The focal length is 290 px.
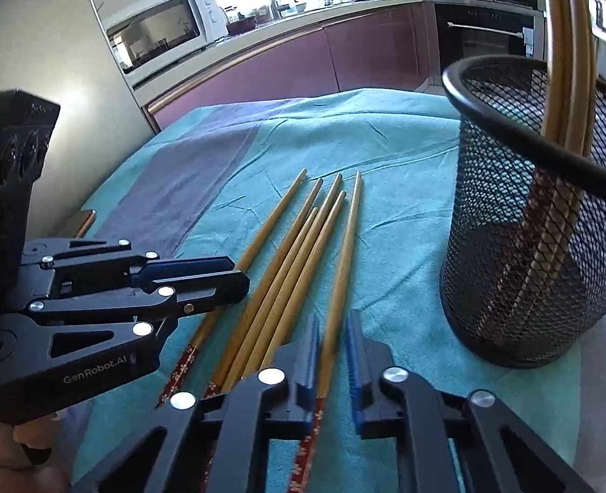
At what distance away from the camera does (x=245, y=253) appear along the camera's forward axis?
16.7 cm

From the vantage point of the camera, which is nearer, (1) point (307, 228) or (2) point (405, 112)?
(1) point (307, 228)

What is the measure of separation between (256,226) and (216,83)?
2.021ft

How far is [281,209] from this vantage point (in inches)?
7.27

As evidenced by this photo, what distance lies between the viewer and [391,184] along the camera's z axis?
0.571 ft

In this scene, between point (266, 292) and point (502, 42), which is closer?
point (266, 292)

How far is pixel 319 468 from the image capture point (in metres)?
0.087

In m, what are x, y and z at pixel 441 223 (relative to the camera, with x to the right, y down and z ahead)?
(0.075, -0.013, 0.142)

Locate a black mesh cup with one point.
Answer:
(560, 255)

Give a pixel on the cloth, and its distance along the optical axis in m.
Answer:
[398,139], 0.199 m

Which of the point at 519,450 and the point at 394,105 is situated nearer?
the point at 519,450

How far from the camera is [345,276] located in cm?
13.7

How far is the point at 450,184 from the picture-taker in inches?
6.25

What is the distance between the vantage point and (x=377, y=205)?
166 mm

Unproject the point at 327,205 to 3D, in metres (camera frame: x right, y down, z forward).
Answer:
(0.015, -0.025, 0.173)

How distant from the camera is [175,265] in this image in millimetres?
138

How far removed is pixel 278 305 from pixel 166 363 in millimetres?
73

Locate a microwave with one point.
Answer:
(159, 23)

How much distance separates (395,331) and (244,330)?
0.236 feet

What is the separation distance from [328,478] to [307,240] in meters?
0.119
